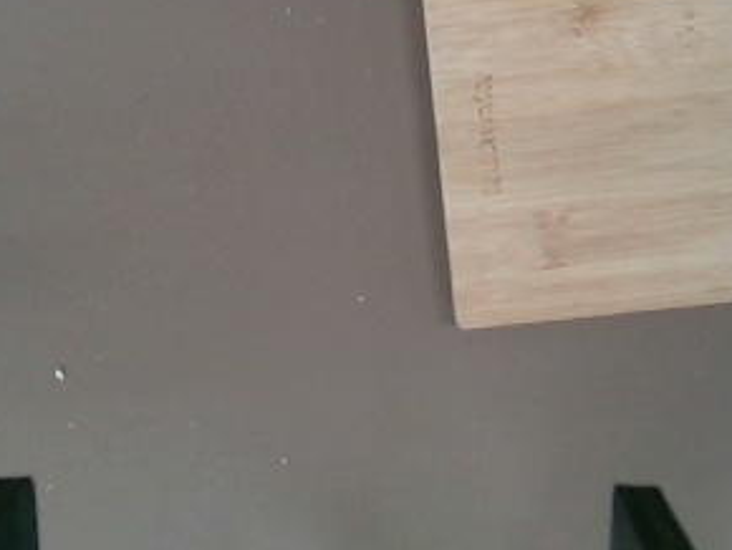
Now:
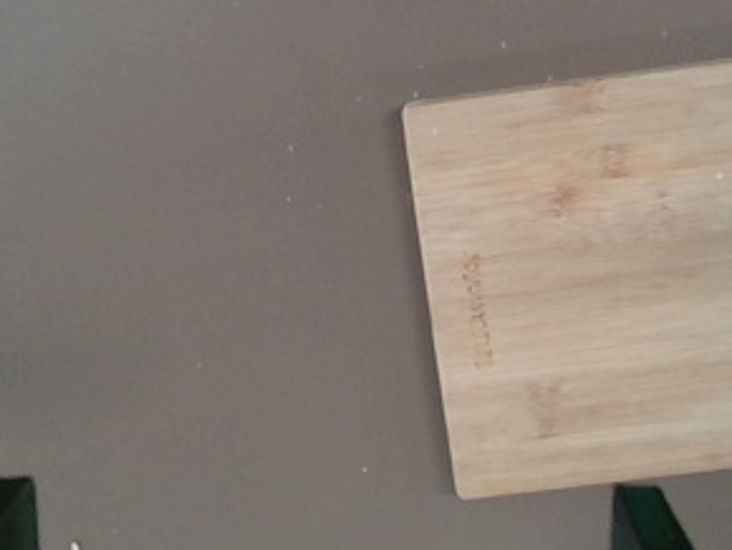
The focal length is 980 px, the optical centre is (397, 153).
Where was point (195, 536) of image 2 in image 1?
[184, 363]
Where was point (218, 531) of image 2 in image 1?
[208, 358]
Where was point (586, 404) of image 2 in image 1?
[595, 235]
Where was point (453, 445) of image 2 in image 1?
[455, 274]
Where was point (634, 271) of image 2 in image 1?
[655, 96]
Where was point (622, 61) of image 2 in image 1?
out of view
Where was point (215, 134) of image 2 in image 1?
out of view
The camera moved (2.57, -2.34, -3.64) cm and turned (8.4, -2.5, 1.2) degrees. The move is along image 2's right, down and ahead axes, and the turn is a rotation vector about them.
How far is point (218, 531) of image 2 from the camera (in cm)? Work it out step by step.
Same point in image 1: (208, 358)
Lens distortion: small
Corrected for the turn = (208, 358) rotated by (-8.4, 2.5, -1.2) degrees = (251, 515)
Disparity in x = 251 − 218 = 33 px
Pixels from centre = 251 − 397 = -146 px
Depth = (focal length × move right − pixels from centre × move ahead) / disparity = (980 × 2.57 − (-146) × (-3.64)) / 33 = (2518.6 − 531.44) / 33 = 1987.16 / 33 = 60.2 cm
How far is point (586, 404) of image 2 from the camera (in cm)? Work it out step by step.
Same point in image 1: (595, 235)
Lens distortion: small
Corrected for the turn = (595, 235) rotated by (-8.4, 2.5, -1.2) degrees = (648, 379)
Disparity in x = 648 − 586 = 62 px
Pixels from centre = 648 − 397 = 251 px
Depth = (focal length × move right − pixels from centre × move ahead) / disparity = (980 × 2.57 − 251 × (-3.64)) / 62 = (2518.6 − (-913.64)) / 62 = 3432.24 / 62 = 55.4 cm
